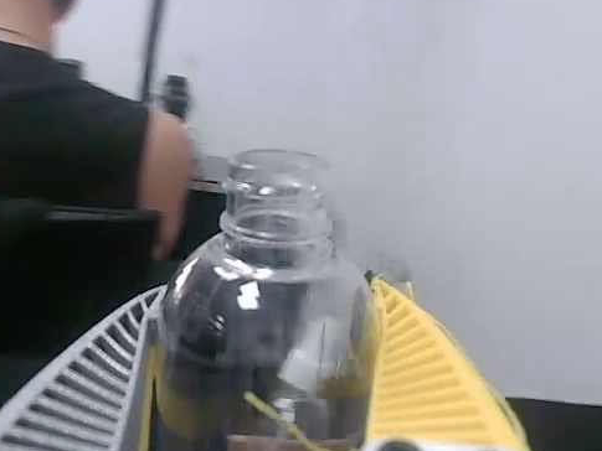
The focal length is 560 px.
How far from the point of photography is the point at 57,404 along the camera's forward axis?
0.287 ft

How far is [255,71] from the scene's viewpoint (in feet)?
7.033

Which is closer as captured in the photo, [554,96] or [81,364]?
[81,364]

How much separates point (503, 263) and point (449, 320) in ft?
0.739

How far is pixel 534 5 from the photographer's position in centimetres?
124.7

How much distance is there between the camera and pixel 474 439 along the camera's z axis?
0.287 ft

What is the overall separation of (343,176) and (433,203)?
2.465 ft

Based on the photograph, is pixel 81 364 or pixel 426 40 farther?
pixel 426 40

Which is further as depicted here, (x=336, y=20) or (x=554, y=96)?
(x=336, y=20)

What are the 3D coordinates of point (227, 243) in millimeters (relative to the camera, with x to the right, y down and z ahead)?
(-15, 4, 112)

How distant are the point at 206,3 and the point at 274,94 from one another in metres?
0.432

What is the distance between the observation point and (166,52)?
2123 millimetres

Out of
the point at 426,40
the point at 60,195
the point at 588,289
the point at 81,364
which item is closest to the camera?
the point at 81,364

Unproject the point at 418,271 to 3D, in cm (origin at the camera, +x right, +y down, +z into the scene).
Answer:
(31.5, 12.4, 155.5)

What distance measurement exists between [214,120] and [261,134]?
19.6cm

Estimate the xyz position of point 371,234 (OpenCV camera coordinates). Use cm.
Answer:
(23.2, 3.0, 188.7)

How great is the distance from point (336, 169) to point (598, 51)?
1.337 m

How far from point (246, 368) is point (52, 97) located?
1.637 ft

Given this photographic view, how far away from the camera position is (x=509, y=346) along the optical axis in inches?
45.86

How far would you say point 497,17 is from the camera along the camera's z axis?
1.382 meters

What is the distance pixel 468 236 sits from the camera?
53.56 inches

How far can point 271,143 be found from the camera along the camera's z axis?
7.245 feet

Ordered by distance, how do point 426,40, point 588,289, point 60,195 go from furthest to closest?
point 426,40 > point 588,289 > point 60,195
